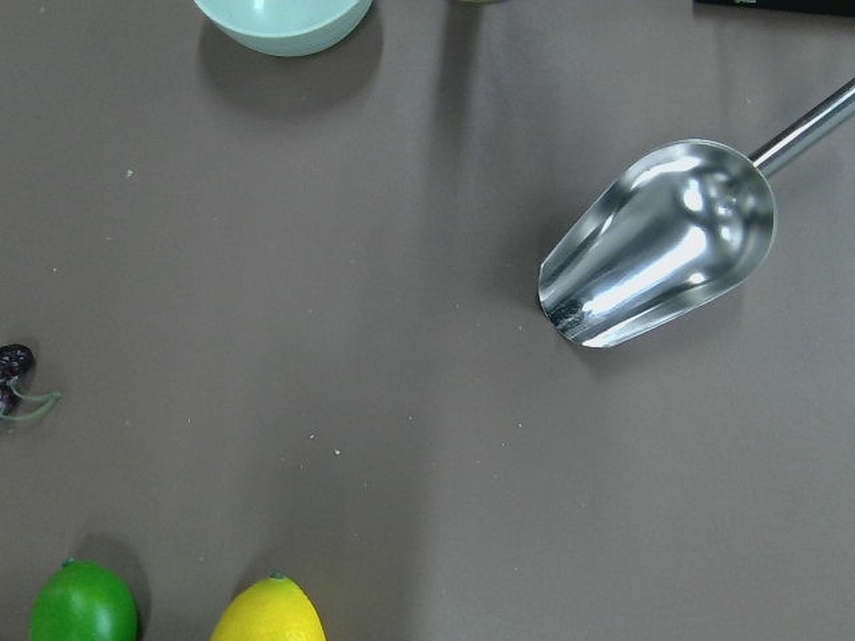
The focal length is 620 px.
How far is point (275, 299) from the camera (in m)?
0.42
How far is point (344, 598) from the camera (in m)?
0.38
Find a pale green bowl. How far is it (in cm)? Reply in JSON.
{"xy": [281, 20], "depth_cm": 45.1}
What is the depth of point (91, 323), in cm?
42.0
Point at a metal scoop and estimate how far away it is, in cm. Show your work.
Location: (681, 227)
Endpoints: (672, 143), (742, 281)
Size in pixels = sqrt((742 - 672)^2 + (281 - 143)^2) = 155 px
Real size: about 9.4 cm
Distance = focal length * real size / size in pixels = 620 * 9.4 / 155 = 37.6 cm
